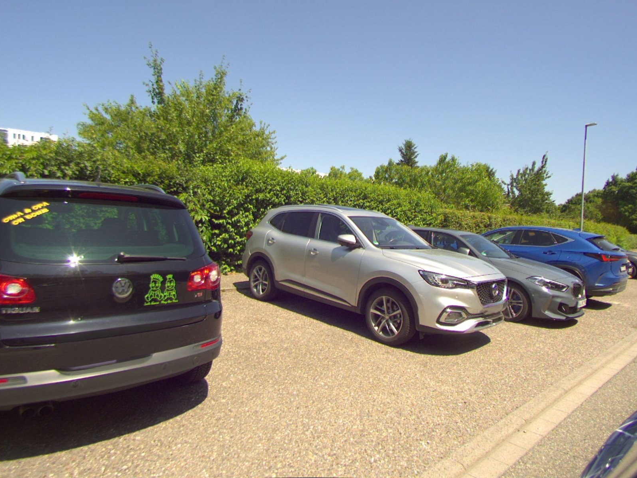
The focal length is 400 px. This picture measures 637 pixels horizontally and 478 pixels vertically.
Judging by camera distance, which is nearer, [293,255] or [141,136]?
[293,255]

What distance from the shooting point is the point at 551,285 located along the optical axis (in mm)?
6487

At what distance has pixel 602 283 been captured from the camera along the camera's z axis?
27.2 feet

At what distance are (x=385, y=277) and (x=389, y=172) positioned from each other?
16.2 metres

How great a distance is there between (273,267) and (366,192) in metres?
5.64

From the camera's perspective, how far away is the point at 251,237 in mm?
7044

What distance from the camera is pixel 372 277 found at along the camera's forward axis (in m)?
5.05

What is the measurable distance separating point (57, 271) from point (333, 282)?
3.85 m

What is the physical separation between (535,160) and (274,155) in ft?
78.1

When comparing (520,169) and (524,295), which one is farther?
(520,169)

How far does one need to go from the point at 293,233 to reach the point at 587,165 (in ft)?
87.9

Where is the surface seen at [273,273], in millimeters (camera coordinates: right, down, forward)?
(-747, 552, 6571)

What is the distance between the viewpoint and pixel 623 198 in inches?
2831

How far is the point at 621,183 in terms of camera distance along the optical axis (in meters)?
73.2

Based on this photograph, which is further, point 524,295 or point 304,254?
point 524,295

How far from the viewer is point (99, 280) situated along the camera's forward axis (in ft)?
7.48

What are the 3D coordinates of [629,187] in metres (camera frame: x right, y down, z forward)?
(54.39, -8.73, 70.14)

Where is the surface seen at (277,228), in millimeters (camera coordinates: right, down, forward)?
(-700, -176, 6750)

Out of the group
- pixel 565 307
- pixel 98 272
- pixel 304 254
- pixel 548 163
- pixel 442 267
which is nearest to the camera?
pixel 98 272

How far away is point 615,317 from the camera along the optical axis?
24.7ft

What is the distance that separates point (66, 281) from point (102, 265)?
8.0 inches

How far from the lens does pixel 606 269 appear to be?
8266mm

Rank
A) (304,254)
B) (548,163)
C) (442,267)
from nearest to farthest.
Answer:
1. (442,267)
2. (304,254)
3. (548,163)
